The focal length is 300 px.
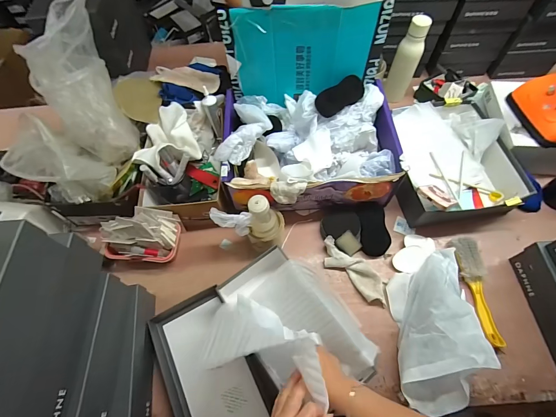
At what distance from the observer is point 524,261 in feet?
2.096

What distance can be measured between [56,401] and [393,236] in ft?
2.248

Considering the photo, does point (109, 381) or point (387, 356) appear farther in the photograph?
point (387, 356)

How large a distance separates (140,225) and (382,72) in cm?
78.6

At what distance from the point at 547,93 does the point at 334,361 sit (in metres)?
0.745

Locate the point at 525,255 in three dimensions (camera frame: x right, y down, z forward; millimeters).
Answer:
(526, 100, 630)

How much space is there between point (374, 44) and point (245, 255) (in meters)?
0.564

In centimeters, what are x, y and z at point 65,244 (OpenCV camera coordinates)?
(-31.5, 5.3, 44.1)

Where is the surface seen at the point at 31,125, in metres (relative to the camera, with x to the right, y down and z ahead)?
(-0.527, -0.177, 0.634)

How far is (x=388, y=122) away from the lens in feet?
2.302

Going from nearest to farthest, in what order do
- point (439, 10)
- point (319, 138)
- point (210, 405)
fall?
point (210, 405), point (319, 138), point (439, 10)

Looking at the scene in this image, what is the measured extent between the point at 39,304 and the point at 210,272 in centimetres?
36.4

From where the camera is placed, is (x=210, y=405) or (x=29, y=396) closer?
(x=29, y=396)

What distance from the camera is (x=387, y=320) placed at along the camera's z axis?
0.632 meters

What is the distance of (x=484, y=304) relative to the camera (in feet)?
2.055

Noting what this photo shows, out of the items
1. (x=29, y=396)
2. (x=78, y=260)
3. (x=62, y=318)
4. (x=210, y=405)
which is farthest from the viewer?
(x=210, y=405)

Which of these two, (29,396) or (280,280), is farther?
(280,280)

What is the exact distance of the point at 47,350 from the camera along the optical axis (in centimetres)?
38.8

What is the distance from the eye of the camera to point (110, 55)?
2.611ft

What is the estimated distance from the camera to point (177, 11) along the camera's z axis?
215.2cm

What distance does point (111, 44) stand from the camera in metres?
0.816

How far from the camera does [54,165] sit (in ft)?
2.125

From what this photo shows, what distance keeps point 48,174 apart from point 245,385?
594 mm
